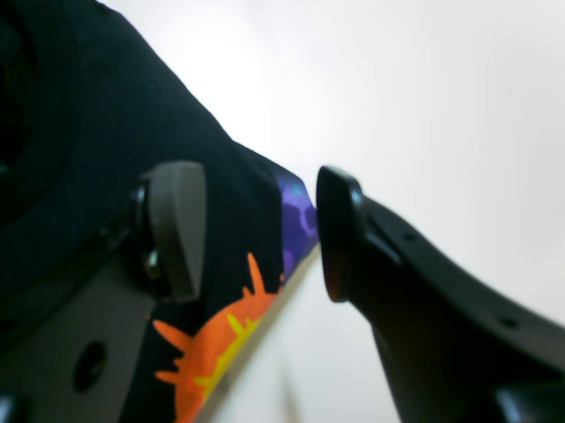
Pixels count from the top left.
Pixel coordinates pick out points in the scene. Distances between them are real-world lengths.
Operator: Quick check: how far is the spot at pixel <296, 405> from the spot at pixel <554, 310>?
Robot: A string stretched from the spot at pixel <296, 405> to the spot at pixel <554, 310> would measure 20.1 cm.
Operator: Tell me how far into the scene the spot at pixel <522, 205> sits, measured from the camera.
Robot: Seen from the camera, the spot at pixel <522, 205> lies at a depth of 26.3 cm.
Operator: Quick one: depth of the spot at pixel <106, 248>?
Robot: The distance between the lens and the spot at pixel <106, 248> is 7.3 cm.
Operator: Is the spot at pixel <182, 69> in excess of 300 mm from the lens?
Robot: no
